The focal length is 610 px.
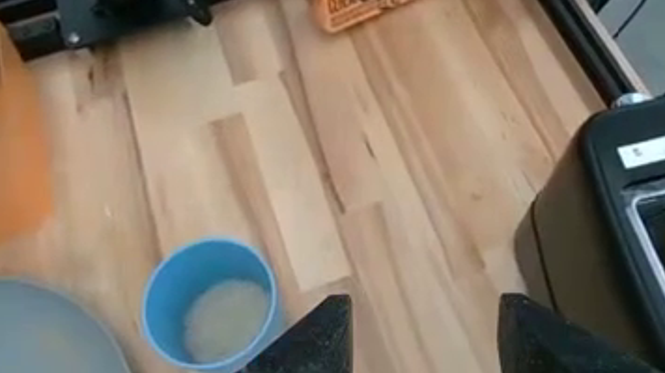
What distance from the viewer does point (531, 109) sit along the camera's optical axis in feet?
1.69

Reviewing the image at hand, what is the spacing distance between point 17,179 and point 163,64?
0.17 m

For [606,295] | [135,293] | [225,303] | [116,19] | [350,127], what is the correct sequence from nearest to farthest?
1. [606,295]
2. [225,303]
3. [135,293]
4. [350,127]
5. [116,19]

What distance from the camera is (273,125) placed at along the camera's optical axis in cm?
53.5

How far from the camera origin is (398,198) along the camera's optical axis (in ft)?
1.60

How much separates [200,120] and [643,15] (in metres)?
1.56

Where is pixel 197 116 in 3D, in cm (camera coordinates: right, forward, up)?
(-11.9, 54.7, 6.1)

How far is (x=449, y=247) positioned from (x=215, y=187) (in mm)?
198

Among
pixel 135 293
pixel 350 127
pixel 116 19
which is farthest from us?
pixel 116 19

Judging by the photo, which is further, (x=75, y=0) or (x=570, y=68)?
(x=75, y=0)

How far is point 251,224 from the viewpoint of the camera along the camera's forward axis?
1.611 feet

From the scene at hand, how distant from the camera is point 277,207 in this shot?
19.50 inches

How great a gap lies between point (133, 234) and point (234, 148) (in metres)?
0.11

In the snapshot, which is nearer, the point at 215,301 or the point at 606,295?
the point at 606,295

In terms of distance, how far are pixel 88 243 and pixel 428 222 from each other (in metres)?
0.27

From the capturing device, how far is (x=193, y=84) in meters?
0.56

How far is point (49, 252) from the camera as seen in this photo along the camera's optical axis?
0.50 meters

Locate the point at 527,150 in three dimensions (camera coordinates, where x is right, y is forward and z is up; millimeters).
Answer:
(164, 497, 30)

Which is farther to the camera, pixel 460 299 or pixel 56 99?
pixel 56 99

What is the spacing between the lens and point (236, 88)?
1.830 ft

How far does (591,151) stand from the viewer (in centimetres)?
31.3

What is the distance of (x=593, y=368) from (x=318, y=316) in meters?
0.04

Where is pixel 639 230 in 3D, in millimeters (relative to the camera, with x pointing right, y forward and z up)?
(155, 293, -22)
